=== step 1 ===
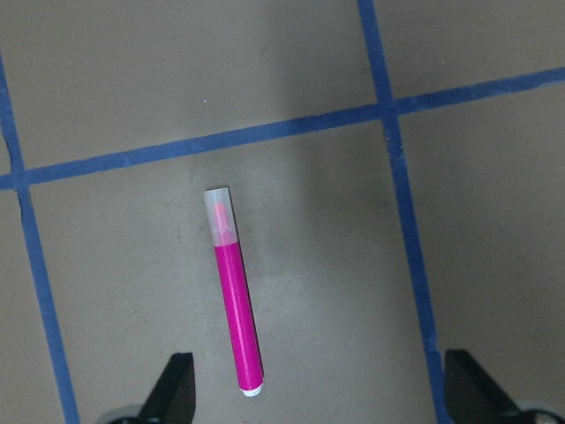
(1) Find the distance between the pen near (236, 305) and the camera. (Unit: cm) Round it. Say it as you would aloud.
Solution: Twenty-six centimetres
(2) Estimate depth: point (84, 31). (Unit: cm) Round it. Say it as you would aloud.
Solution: Twenty-six centimetres
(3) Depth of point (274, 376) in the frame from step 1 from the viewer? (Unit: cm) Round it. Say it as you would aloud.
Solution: Twenty-seven centimetres
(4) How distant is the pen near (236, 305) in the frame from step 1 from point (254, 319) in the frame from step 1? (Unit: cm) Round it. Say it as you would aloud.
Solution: Two centimetres
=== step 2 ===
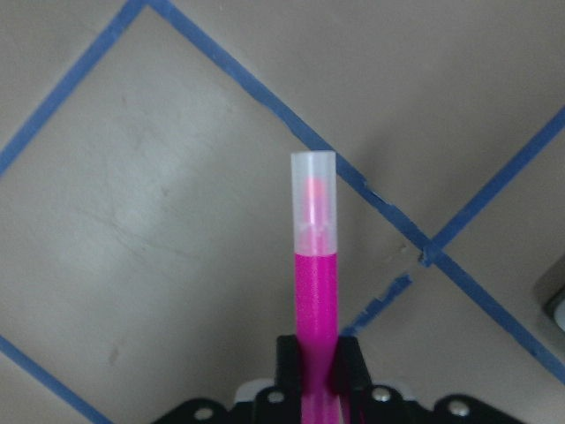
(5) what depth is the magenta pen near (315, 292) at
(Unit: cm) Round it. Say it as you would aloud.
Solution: Fifteen centimetres
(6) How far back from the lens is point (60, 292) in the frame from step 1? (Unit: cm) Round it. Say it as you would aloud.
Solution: Twenty-seven centimetres
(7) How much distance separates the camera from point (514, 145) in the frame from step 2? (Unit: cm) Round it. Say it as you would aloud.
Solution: Twenty-four centimetres
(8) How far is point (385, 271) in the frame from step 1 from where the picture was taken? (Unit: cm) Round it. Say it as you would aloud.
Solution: Twenty-six centimetres
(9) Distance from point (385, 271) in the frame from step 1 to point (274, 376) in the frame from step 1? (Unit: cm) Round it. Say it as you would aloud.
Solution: Ten centimetres
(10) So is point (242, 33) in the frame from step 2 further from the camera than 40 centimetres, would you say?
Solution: No
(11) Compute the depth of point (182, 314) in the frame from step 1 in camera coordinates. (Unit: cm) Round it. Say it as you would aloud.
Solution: Twenty-seven centimetres
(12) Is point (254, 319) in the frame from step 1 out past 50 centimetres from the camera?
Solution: No
